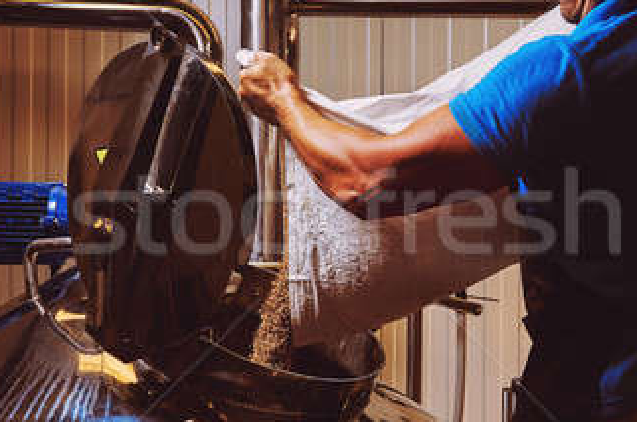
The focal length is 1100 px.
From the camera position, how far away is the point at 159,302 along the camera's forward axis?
128 centimetres

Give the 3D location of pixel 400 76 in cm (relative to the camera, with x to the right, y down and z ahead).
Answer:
(25, -42, 340)

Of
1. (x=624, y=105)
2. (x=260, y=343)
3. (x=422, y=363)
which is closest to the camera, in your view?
(x=624, y=105)

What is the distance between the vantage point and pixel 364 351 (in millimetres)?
1517

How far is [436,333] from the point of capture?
336cm

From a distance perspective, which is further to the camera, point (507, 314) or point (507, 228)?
point (507, 314)

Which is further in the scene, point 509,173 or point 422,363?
point 422,363

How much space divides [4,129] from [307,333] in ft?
7.15

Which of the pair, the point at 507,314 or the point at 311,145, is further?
the point at 507,314

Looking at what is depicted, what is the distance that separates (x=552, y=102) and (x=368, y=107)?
1.21 ft

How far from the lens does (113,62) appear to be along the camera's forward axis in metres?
1.41

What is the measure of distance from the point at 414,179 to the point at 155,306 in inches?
13.3

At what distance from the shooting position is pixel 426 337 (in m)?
3.36

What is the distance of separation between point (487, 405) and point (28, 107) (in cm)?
164

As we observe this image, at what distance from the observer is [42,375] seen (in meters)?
1.45

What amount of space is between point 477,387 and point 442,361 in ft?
0.43

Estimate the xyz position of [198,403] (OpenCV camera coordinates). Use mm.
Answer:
(-146, 235, 1353)

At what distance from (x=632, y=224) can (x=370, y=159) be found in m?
0.29

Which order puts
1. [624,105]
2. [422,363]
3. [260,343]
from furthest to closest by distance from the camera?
[422,363] > [260,343] > [624,105]

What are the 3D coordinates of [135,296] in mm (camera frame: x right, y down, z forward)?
(-211, 98, 1280)

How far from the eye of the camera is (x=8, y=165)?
3302 mm

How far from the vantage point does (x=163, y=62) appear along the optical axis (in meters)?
1.33

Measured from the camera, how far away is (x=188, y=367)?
1.36 m
